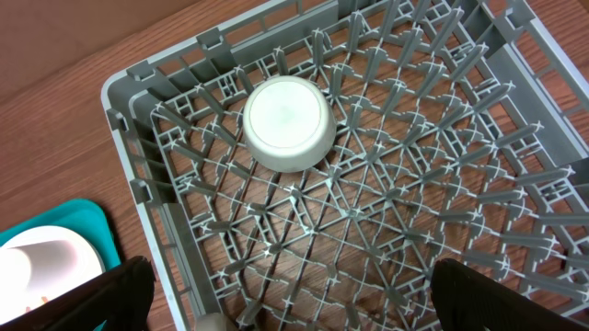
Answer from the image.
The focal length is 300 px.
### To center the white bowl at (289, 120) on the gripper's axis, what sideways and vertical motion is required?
It's 0.4cm to the left and 2.4cm down in the gripper's frame.

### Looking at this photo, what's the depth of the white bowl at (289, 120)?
About 33.4cm.

